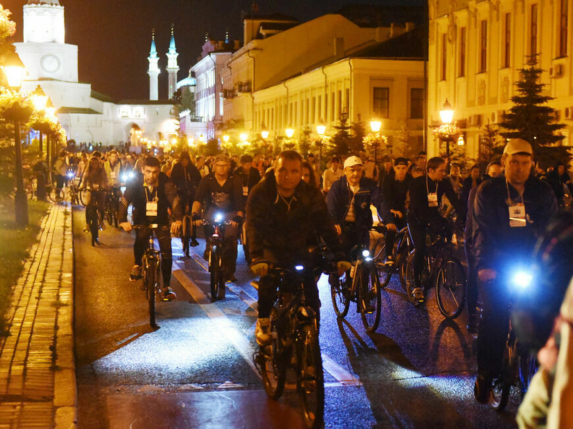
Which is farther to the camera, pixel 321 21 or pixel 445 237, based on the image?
pixel 321 21

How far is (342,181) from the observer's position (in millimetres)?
10125

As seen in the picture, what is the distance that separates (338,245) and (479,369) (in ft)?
4.37

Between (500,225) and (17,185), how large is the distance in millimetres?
15793

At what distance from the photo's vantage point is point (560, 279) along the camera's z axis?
14.4 feet

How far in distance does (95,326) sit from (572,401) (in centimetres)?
784

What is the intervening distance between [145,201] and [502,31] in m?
23.6

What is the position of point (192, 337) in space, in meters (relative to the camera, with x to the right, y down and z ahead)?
(-0.94, 1.23, 8.93)

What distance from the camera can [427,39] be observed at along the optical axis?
48.4m

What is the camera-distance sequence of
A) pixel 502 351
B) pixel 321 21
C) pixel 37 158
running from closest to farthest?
1. pixel 502 351
2. pixel 37 158
3. pixel 321 21

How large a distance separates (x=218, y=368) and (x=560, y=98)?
21646 millimetres

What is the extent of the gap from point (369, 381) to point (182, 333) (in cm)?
272

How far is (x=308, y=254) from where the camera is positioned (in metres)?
6.48

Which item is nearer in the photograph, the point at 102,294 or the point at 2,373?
the point at 2,373

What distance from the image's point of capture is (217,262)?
37.8 ft

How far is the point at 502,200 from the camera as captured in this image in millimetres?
6355

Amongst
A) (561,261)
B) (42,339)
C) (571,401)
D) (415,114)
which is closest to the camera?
(571,401)

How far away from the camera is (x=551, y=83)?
2723 centimetres

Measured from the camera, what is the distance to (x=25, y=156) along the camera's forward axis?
82.2ft

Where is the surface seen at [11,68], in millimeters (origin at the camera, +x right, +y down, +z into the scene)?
(-6111, -3242, 19812)

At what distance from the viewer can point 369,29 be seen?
69.9 meters

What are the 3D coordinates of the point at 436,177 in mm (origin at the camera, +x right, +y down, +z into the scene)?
(1798, -445, 10648)

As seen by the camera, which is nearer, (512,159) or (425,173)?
(512,159)
